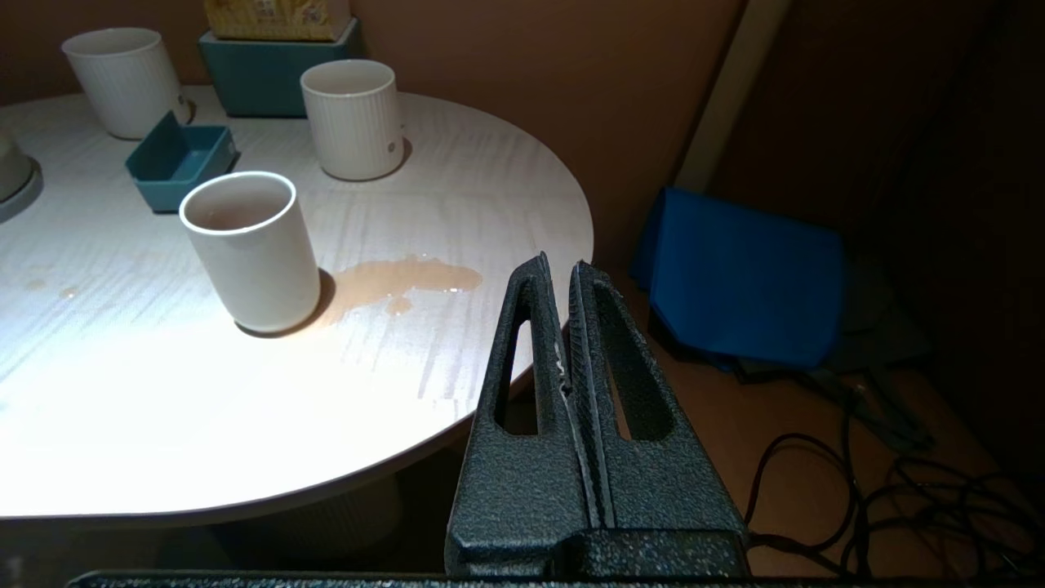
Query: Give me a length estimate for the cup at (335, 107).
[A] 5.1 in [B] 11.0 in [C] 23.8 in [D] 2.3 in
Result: [A]
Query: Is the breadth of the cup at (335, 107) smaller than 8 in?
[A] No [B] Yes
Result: [B]
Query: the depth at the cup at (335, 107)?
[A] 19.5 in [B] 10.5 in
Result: [A]
